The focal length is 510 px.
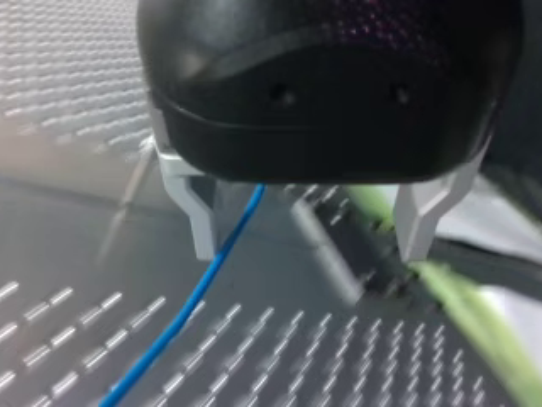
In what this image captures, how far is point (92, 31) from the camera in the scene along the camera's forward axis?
0.47 meters

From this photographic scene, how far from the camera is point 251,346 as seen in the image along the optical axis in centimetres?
23.3

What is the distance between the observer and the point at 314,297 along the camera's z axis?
29.1cm

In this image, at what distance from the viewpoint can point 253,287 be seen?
271 millimetres

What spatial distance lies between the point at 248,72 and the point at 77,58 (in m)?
0.37

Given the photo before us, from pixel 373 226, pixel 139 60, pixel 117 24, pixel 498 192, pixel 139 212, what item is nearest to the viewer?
pixel 139 212

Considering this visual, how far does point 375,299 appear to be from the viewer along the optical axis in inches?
12.75

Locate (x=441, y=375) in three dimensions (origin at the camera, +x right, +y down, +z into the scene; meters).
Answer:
(0.097, 0.098, 0.291)

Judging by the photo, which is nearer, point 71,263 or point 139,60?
point 71,263

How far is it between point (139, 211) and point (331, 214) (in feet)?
0.53

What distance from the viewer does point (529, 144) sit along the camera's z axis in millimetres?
902

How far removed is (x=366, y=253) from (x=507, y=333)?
119 mm

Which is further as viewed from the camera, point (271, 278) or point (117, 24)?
point (117, 24)

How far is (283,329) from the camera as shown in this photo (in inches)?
10.00

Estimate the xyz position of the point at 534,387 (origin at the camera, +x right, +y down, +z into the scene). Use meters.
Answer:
(0.173, 0.121, 0.335)

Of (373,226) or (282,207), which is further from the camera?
(373,226)

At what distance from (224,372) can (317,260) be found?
0.13 meters

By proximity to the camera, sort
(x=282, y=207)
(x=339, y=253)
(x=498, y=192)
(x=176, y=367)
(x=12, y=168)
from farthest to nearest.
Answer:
1. (x=498, y=192)
2. (x=282, y=207)
3. (x=339, y=253)
4. (x=12, y=168)
5. (x=176, y=367)

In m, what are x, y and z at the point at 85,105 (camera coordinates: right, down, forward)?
(-0.123, -0.064, 0.345)

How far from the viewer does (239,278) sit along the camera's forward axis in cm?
27.1

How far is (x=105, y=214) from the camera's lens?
0.852ft

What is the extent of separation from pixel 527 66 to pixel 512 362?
2.264 ft

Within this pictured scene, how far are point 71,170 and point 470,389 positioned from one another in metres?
0.26
